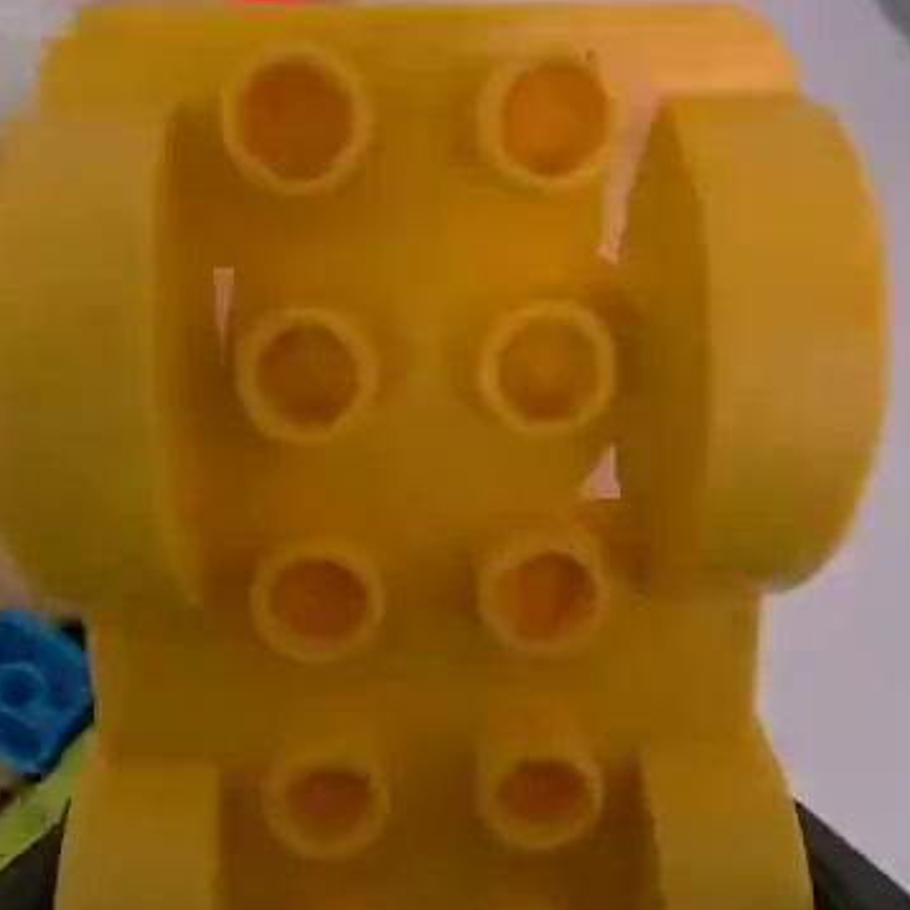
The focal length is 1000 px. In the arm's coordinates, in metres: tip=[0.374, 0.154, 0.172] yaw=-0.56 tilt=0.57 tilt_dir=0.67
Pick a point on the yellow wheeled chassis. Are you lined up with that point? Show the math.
Yellow wheeled chassis: pixel (423, 463)
Spot straight below the gripper: (433, 857)
Offset right in the image ~ -0.006 m
Offset up in the image ~ 0.035 m
Image right, in the arm's axes = (cos(yaw), sin(yaw)) = (cos(-0.56), sin(-0.56)) = (0.847, -0.531)
Image up, in the arm's axes = (-sin(yaw), cos(yaw)) = (0.531, 0.847)
Move = offset right * image right + offset up * image up = -0.006 * (0.847, -0.531) + 0.035 * (0.531, 0.847) = (0.014, 0.033) m
Goal = tip + move = (0.374, 0.154) + (0.014, 0.033) = (0.388, 0.187) m
Length of the move = sqrt(0.014**2 + 0.033**2) = 0.036 m
Lined up (within 0.02 m)? 0.036 >= 0.02, so no
